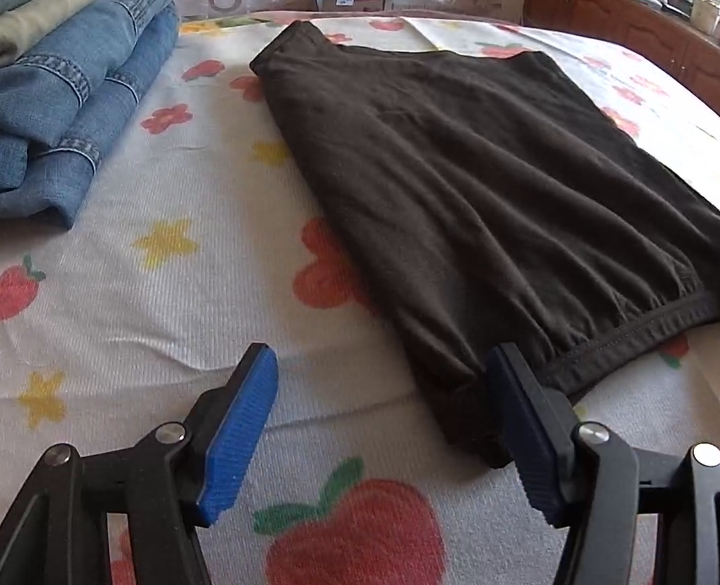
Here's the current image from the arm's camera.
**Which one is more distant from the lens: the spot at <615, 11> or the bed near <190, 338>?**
The spot at <615, 11>.

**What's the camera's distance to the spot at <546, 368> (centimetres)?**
12.0 centimetres.

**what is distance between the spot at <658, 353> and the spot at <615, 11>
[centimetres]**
175.6 centimetres.

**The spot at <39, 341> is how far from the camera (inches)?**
4.8 inches.

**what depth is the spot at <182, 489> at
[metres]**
0.067 metres.

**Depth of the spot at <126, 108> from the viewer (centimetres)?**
19.8 centimetres.

